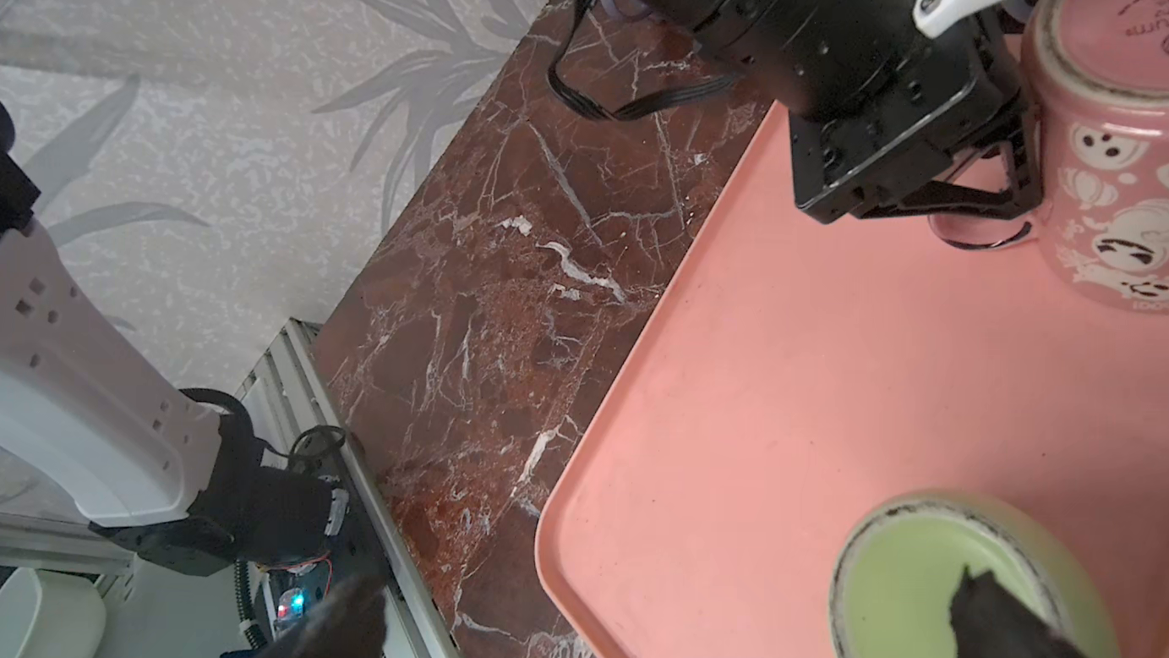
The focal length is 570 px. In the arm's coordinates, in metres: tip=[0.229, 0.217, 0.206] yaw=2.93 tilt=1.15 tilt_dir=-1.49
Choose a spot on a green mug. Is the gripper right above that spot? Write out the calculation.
Green mug: at (907, 606)
Where the gripper would land: (831, 635)
Offset right in the image ≈ 0.022 m
Offset up in the image ≈ 0.005 m
Image right, in the arm's axes = (cos(yaw), sin(yaw)) = (cos(2.93), sin(2.93)) = (-0.978, 0.210)
Image up, in the arm's axes = (-sin(yaw), cos(yaw)) = (-0.210, -0.978)
Move = offset right * image right + offset up * image up = 0.022 * (-0.978, 0.210) + 0.005 * (-0.210, -0.978) = (-0.023, 0.000) m
New position = tip + move = (0.229, 0.217) + (-0.023, 0.000) = (0.206, 0.217) m
Length of the move = sqrt((-0.023)^2 + 0.000^2) = 0.023 m
Lined up (within 0.02 m)? 0.023 >= 0.02, so no
